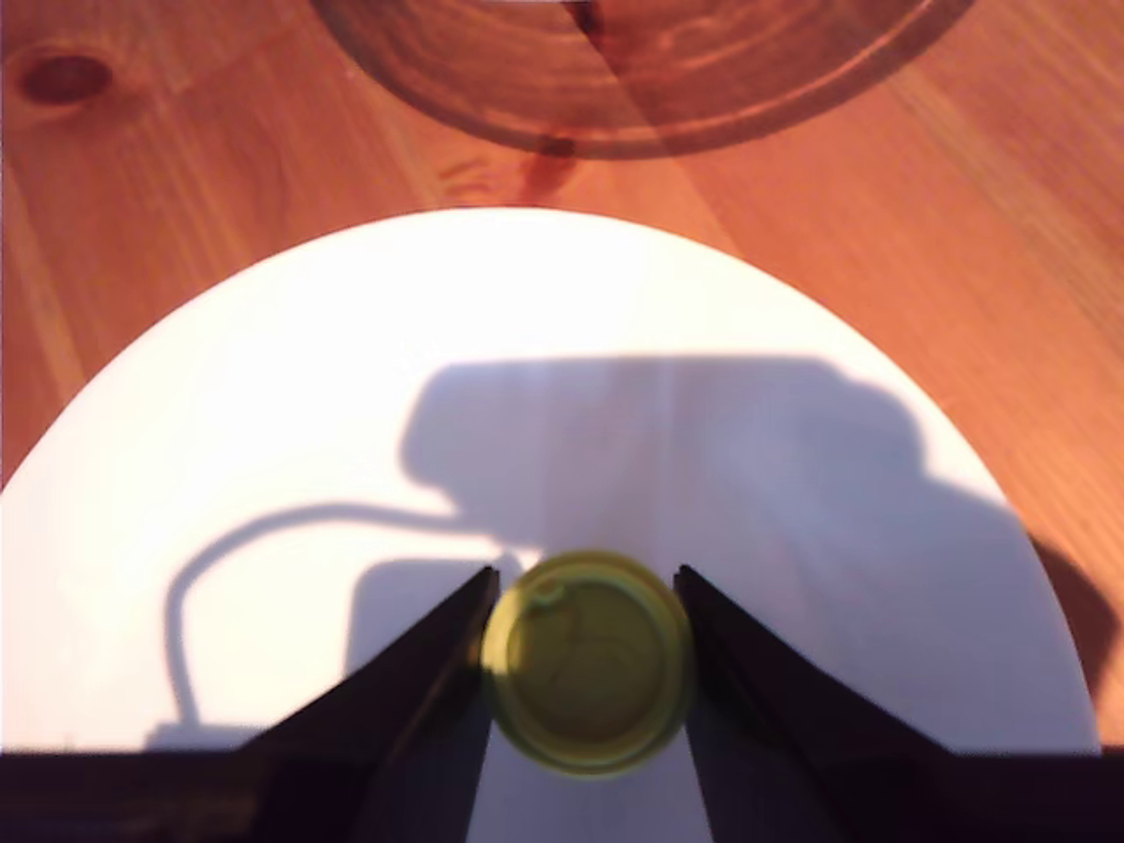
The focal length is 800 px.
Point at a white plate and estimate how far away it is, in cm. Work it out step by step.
Pixel: (415, 399)
Opposite edges: (13, 478), (991, 479)
Span in the image = √((991 − 13)² + (479 − 478)²) = 978 px
Actual span ≈ 17.8 cm
Distance from the camera = focal length × actual span ÷ span in the image = 800 × 17.8 ÷ 978 = 14.6 cm
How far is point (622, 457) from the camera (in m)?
0.153
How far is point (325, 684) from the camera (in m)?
0.151
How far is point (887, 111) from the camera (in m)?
0.174
